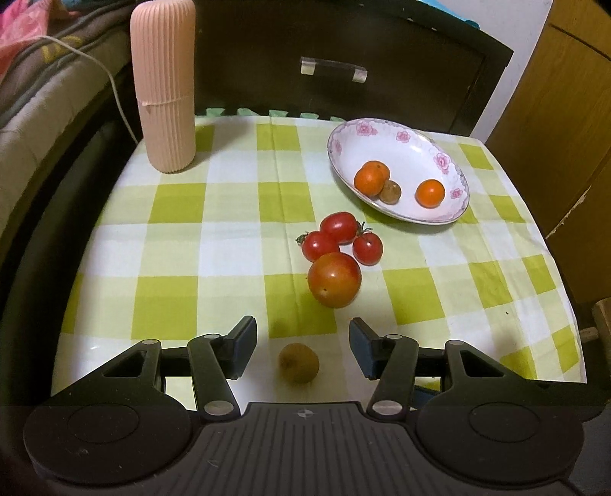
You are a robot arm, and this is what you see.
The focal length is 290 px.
flowered plate position in the image:
column 367, row 132
camera-to-drawer handle distance:
0.306m
small brown fruit (x, y):
column 298, row 361
large tomato pixel:
column 335, row 280
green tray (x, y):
Not in view
